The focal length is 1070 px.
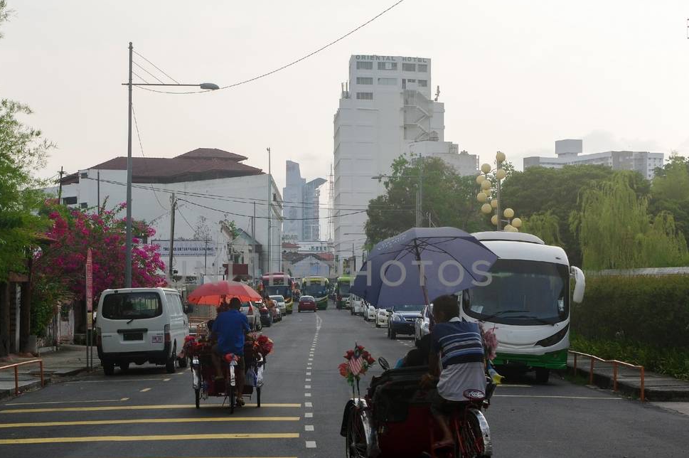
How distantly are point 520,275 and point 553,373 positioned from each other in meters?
3.37

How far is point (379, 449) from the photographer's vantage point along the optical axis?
9.35m

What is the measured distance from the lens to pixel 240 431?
14.0 metres

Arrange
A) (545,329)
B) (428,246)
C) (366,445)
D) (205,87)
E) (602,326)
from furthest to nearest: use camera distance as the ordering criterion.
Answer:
1. (205,87)
2. (602,326)
3. (545,329)
4. (428,246)
5. (366,445)

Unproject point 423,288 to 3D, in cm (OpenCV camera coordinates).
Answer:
(112, 84, 1510)

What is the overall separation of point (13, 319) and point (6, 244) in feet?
26.4

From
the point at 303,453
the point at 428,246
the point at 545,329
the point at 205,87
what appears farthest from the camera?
the point at 205,87

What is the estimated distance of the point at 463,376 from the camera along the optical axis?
8947 mm

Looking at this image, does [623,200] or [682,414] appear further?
[623,200]

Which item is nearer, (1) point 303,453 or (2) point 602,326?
(1) point 303,453

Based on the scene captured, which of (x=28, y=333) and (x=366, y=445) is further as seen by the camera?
(x=28, y=333)

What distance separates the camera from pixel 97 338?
26.2 metres

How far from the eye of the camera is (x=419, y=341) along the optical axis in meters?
9.69

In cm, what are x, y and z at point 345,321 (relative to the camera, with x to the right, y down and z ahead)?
(9, 602, 6946)

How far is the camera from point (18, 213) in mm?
26643

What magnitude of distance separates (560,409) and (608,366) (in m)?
7.75

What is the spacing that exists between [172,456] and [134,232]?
34.8 m

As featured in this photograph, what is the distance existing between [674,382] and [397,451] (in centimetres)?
1256

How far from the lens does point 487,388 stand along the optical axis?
30.5ft

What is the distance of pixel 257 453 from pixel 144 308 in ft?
47.2

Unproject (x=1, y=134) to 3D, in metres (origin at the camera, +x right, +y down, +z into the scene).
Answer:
(-8.52, -2.36, 26.48)

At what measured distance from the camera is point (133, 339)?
25720mm

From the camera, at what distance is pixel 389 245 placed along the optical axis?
14.7 metres
